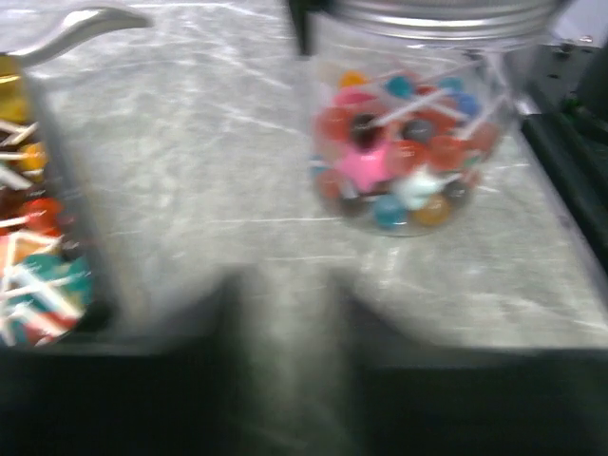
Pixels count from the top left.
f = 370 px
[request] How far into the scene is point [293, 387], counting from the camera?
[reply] Estimated at 0.128 m.
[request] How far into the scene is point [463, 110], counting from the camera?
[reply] Estimated at 0.127 m.
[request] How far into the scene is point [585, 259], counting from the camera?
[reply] Estimated at 0.166 m.
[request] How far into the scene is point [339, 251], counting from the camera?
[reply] Estimated at 0.167 m.
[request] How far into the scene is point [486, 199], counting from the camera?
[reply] Estimated at 0.188 m.
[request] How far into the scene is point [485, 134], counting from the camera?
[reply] Estimated at 0.138 m.
